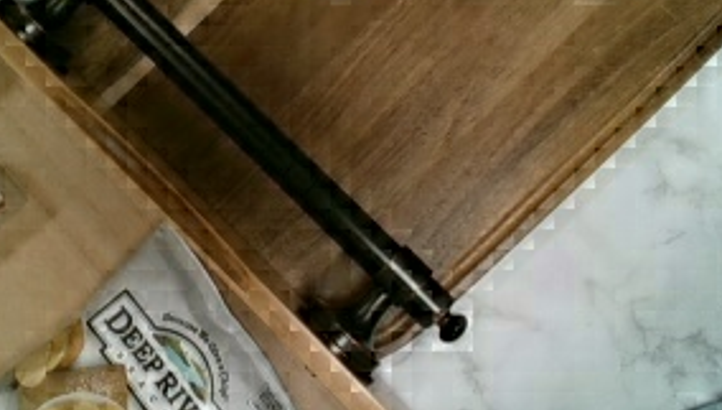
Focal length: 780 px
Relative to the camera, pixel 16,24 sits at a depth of 38 centimeters.
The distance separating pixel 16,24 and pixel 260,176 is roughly 15 centimeters.
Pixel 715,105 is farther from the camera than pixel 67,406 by 7 centimeters.
